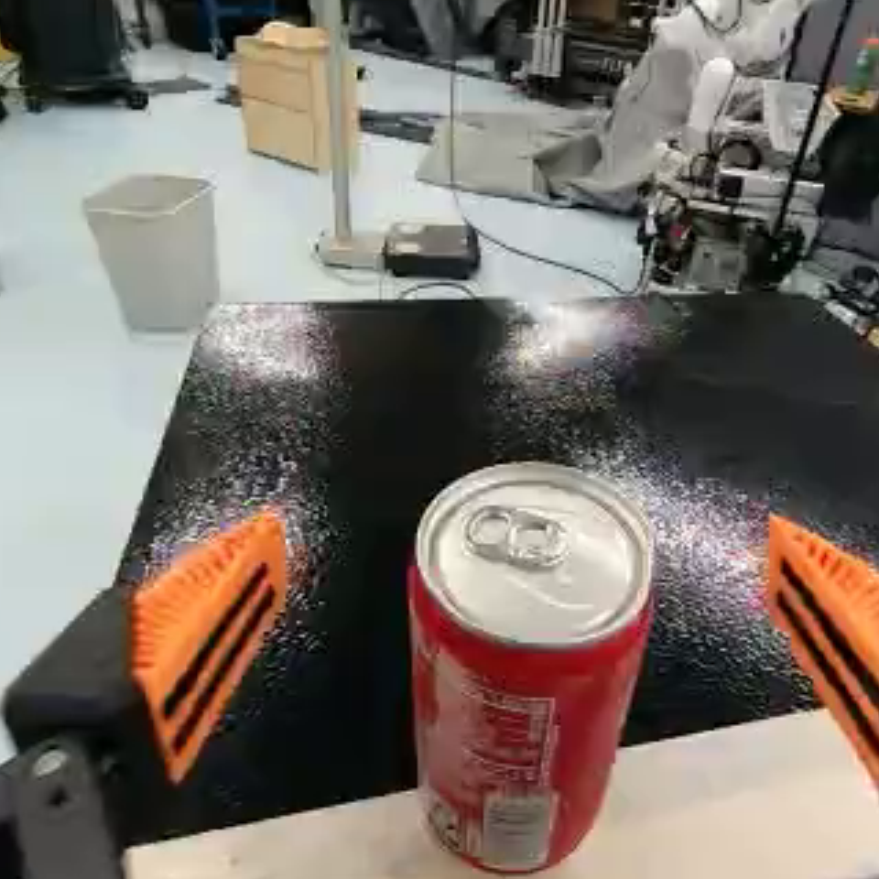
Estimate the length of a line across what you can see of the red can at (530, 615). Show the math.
Physical span ≈ 11.0 cm
Endpoints: (530, 465), (530, 869)
Span in the image = 869 - 465 = 404 px
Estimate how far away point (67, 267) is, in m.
2.228
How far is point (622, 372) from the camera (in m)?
0.426
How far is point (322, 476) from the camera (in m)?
0.320
